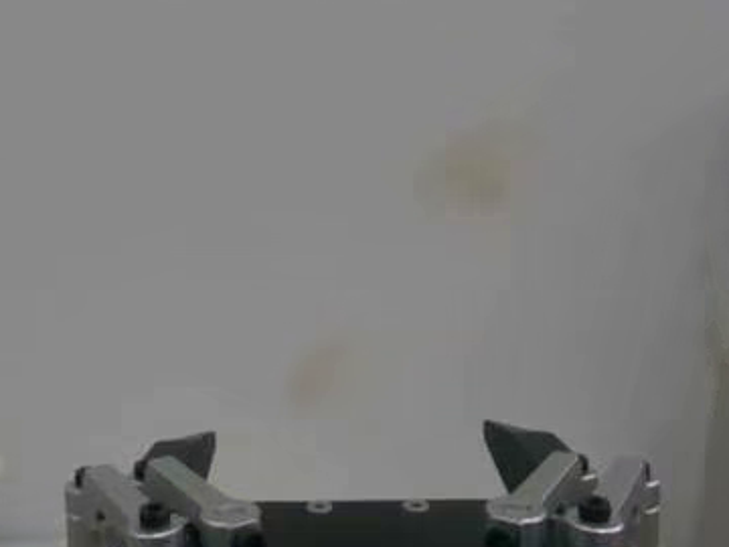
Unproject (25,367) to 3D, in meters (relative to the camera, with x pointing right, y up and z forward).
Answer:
(-0.319, -0.088, 0.603)

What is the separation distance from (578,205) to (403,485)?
0.31 metres

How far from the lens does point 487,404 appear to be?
0.65m

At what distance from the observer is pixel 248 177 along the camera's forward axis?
23.76 inches

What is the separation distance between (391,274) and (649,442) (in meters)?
0.30

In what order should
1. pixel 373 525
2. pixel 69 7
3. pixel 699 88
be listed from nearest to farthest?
pixel 373 525 → pixel 69 7 → pixel 699 88

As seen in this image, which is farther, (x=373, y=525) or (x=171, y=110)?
(x=171, y=110)

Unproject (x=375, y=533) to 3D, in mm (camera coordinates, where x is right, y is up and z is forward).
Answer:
(2, -60, 153)

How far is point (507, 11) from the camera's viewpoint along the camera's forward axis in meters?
0.61

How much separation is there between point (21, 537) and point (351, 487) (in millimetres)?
323

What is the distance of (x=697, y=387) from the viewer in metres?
0.66

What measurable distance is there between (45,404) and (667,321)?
1.956 feet

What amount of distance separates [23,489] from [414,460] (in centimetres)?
37.7

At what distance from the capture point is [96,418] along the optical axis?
2.011 ft

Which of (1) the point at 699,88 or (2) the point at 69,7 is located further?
(1) the point at 699,88

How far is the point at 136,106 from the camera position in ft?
1.93

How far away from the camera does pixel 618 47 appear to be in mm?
624

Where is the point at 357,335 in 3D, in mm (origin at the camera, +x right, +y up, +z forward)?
(-8, -58, 627)

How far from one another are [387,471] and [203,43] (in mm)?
431

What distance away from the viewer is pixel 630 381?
2.152ft

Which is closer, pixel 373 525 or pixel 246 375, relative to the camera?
pixel 373 525

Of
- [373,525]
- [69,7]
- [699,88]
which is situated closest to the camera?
[373,525]

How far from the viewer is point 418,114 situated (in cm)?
61.2
